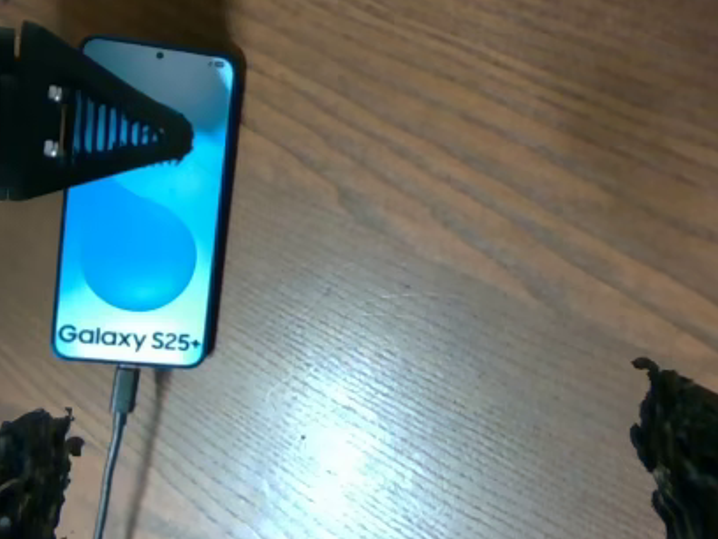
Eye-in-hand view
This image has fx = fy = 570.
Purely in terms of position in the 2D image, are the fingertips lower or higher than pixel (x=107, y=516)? Higher.
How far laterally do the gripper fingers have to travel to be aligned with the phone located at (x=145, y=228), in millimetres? Left by 95 mm.
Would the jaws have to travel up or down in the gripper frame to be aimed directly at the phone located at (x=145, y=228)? Down.
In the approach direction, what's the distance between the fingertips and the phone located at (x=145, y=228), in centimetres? 19.2 cm.
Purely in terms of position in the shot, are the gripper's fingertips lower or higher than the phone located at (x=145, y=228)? Lower.
